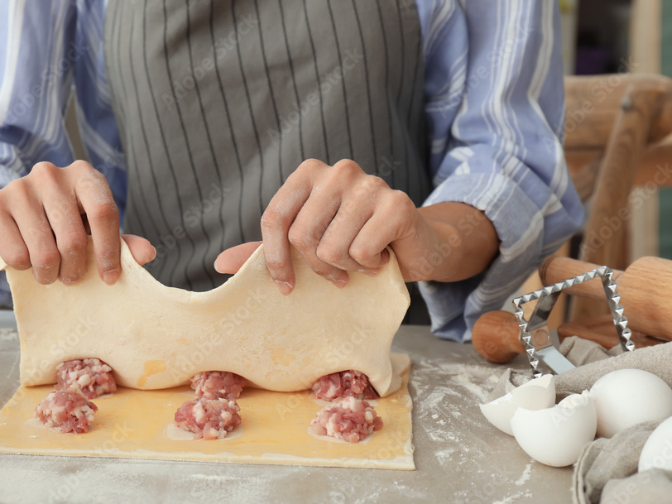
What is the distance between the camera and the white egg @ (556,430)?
~636 mm
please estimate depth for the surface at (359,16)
~895 mm
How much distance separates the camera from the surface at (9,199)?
~731 mm
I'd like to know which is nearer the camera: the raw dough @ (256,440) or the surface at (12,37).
the raw dough @ (256,440)
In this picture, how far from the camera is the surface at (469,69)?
~939 mm
